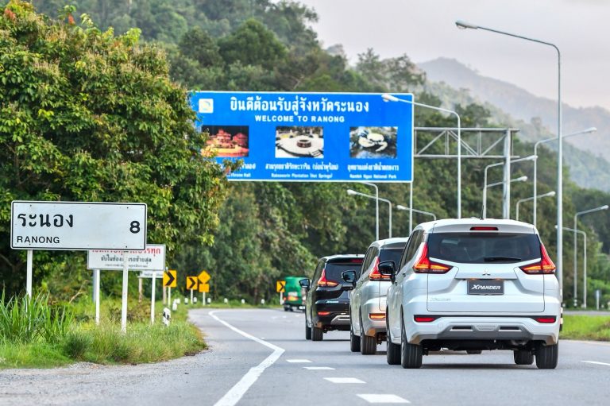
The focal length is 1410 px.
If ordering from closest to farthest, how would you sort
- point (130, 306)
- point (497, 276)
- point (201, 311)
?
point (497, 276), point (130, 306), point (201, 311)

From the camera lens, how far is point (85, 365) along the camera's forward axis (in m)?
19.0

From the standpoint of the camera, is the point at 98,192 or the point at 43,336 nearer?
the point at 43,336

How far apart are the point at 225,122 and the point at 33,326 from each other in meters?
26.1

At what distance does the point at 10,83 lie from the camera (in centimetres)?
3403

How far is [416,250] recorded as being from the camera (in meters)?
17.8

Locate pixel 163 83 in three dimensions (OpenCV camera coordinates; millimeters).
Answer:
(-3677, -3090, 36531)

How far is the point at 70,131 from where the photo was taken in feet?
113

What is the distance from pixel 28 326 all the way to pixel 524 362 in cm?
731

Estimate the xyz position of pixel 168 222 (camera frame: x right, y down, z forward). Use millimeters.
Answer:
(-3502, 511, 36219)

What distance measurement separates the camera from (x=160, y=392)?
45.5 feet

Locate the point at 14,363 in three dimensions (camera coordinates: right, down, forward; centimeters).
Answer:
(-377, 208, 1828)

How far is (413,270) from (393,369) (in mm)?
1409

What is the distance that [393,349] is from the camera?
19297 mm

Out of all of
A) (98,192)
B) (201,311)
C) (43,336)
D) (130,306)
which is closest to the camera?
(43,336)

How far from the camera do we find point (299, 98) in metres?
46.5

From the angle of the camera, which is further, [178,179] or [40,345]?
[178,179]

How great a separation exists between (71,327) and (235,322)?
30102 mm

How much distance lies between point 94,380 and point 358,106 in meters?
31.3

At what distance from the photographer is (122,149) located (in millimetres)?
35844

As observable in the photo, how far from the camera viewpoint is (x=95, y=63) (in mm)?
35281

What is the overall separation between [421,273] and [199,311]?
57472 mm

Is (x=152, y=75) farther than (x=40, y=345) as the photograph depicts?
Yes
